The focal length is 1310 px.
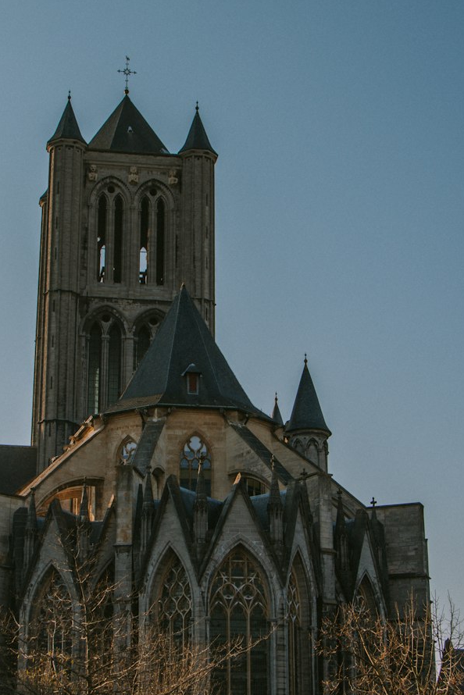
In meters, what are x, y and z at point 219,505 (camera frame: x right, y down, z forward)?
(-0.38, 4.67, 38.79)

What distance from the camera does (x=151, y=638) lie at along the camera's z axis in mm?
34890

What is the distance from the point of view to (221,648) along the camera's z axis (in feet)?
117

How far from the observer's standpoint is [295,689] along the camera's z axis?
36630mm

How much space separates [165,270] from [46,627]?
99.5 ft

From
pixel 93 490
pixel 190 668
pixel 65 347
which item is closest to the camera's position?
pixel 190 668

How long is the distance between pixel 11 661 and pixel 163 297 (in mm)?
26799

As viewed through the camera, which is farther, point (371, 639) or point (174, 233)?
point (174, 233)

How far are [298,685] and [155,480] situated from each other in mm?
8768

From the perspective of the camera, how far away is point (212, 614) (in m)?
36.4

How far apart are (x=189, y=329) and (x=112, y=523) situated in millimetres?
9802

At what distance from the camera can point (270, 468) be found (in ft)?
139

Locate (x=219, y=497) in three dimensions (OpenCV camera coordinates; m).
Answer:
(-0.40, 4.91, 43.13)

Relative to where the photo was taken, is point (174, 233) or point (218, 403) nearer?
point (218, 403)

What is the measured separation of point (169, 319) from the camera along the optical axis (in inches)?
1897

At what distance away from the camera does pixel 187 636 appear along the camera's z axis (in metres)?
36.6

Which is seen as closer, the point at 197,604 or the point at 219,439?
the point at 197,604

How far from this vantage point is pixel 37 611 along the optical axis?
39301 mm

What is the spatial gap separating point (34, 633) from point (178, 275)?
94.3 feet

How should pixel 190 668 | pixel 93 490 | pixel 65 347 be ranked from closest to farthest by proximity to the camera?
1. pixel 190 668
2. pixel 93 490
3. pixel 65 347

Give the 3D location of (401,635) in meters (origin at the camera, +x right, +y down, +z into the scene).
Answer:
(4.23, 7.21, 33.01)

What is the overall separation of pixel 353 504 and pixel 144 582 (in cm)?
1275

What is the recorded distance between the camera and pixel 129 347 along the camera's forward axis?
61.8 m
